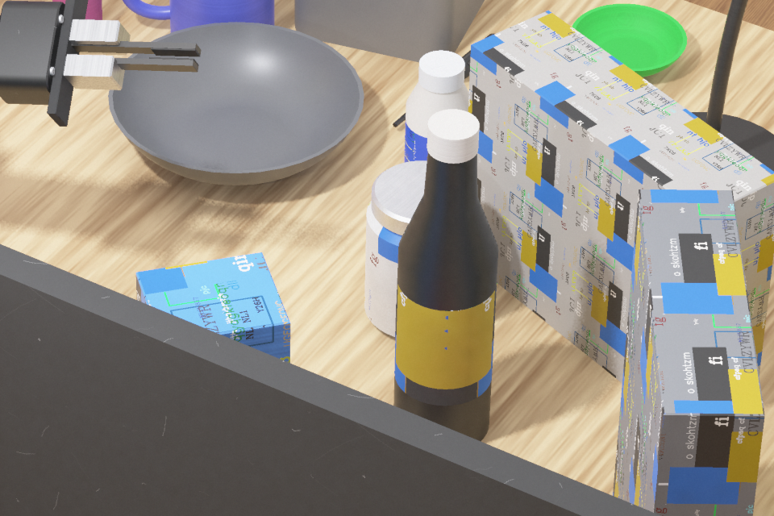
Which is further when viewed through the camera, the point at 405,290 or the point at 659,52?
the point at 659,52

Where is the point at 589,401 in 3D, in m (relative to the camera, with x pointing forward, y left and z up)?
(2.150, -0.127, -0.090)

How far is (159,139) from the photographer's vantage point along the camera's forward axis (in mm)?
2340

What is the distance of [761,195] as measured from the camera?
2.048 m

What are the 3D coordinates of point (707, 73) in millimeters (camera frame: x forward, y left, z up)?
(2426, -227, 131)

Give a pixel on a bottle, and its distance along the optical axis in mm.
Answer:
(447,288), 2025 mm

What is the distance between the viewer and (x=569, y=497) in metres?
1.613

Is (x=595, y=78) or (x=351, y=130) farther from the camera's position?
(x=351, y=130)

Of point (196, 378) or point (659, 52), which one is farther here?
point (659, 52)

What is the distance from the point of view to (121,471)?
1769 millimetres

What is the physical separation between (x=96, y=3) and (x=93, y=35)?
349 mm

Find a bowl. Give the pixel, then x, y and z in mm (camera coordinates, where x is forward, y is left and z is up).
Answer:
[241,104], at (2379, 101, 107)

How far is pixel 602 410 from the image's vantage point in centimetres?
214.3

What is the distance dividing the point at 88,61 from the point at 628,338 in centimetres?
37.1

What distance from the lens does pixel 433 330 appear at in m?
2.047

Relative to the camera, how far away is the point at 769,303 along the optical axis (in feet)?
7.311

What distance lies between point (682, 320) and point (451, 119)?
0.228 meters

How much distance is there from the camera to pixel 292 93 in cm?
238.0

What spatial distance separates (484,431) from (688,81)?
0.408m
